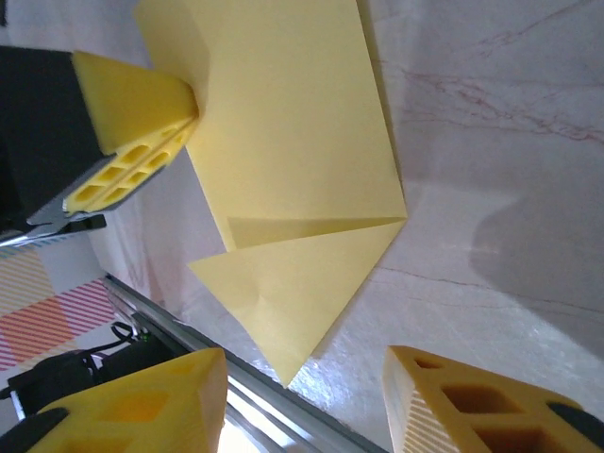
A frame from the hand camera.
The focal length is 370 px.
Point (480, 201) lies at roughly 0.094 m from the camera.
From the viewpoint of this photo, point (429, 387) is 0.069 m away.
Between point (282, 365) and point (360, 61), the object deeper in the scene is point (282, 365).
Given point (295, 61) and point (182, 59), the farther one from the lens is point (182, 59).
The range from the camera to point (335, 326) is 0.162 m.
